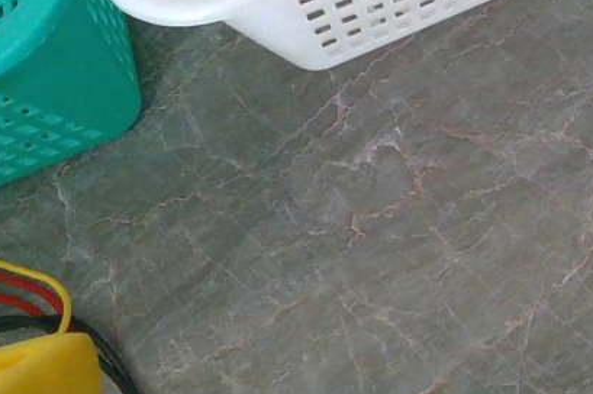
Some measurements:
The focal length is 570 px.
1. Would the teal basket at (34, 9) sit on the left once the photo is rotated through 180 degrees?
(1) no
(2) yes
1
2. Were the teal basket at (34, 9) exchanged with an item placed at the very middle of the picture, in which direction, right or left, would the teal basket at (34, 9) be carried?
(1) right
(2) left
1
